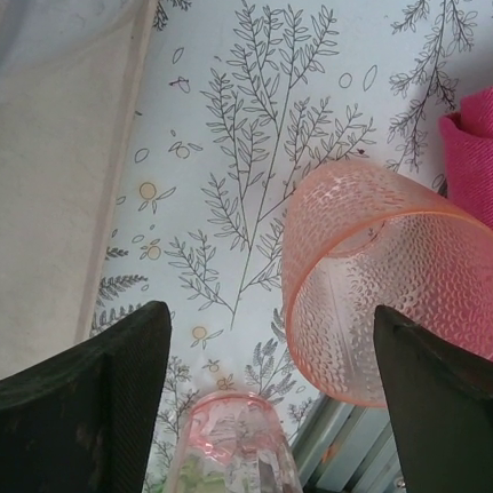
Q1. Relative to my gripper, is the dimpled orange-pink tumbler seen at (371, 238) on the left or the right?
a: right b: left
A1. a

Q2. Depth of the dimpled orange-pink tumbler seen at (371, 238) from the viewer?
a: 12.5 cm b: 23.2 cm
A2. b

